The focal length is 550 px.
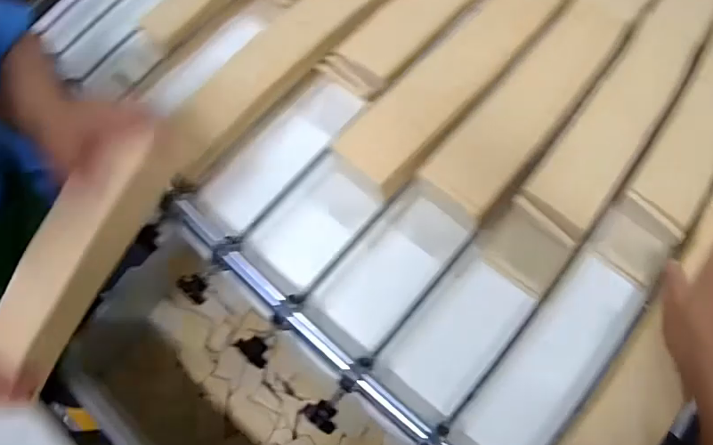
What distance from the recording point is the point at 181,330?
100.9 centimetres

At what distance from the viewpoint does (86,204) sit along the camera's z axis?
1.576 ft

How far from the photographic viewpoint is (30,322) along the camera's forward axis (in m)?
0.483

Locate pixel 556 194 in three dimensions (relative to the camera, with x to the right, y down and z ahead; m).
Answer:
(0.199, -0.030, 0.522)

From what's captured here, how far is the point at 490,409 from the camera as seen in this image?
489mm

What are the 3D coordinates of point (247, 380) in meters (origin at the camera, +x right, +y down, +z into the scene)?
(-0.207, 0.293, 0.981)

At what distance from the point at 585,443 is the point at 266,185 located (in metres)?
0.435

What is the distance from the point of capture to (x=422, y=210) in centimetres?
58.2

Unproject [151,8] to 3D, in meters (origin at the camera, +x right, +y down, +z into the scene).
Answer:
(-0.310, -0.322, 0.736)

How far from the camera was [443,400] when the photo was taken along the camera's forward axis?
51.0cm

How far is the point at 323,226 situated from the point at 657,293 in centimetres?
35.6

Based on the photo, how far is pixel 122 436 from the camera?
89.1 centimetres

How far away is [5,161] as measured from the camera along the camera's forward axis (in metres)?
0.578

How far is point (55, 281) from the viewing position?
1.566ft
